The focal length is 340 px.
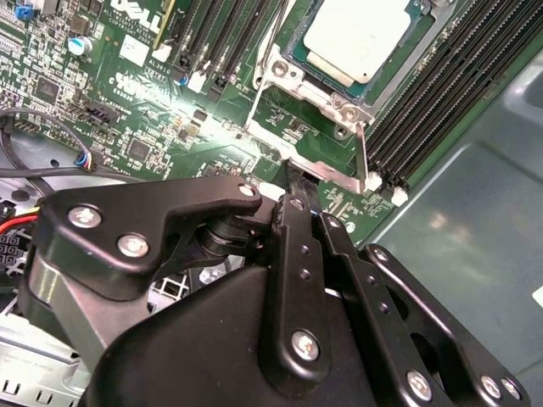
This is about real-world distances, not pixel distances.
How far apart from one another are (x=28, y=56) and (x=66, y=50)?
2.2 centimetres

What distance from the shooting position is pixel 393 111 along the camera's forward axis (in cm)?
19.3

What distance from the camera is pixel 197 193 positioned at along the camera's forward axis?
10.0cm

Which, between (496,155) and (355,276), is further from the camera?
(496,155)

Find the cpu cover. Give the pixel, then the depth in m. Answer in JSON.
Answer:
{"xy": [327, 95], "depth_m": 0.182}

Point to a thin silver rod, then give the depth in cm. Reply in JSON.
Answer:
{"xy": [363, 148], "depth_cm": 19.7}

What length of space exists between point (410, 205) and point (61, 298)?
20.2cm

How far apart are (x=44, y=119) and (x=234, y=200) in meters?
0.159

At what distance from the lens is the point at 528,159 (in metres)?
0.156

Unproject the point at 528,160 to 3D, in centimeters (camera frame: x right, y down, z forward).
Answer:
(12.1, -1.9, 15.6)

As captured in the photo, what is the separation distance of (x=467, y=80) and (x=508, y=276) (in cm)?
10.8

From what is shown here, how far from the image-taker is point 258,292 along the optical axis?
0.081 metres

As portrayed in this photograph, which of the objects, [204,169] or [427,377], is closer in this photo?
[427,377]

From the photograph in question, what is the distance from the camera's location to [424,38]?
174 millimetres

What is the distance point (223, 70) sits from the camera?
18.0cm

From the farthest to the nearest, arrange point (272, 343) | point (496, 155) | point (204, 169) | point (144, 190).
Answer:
point (204, 169) > point (496, 155) > point (144, 190) > point (272, 343)

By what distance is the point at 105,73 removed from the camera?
18.5 cm

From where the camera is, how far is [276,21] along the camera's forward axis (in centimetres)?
17.0

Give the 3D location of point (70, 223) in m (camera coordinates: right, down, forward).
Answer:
(-0.040, 0.004, 0.066)
